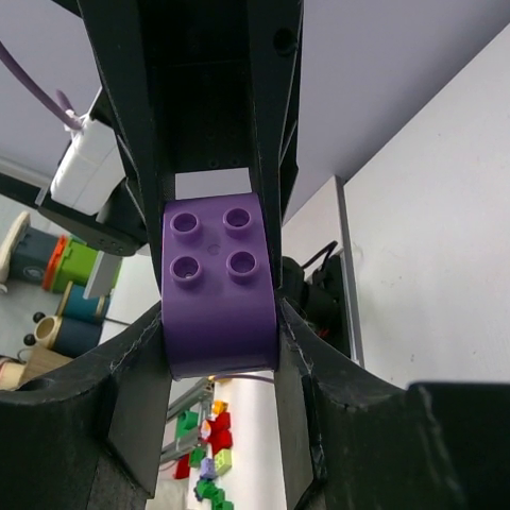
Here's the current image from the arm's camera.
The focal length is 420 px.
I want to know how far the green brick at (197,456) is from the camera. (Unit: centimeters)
92.6 centimeters
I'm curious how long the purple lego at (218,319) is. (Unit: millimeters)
55 millimeters
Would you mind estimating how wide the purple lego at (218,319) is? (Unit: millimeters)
32 millimeters
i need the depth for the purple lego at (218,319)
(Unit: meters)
0.116 meters
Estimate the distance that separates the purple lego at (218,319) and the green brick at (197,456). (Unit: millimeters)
923 millimeters
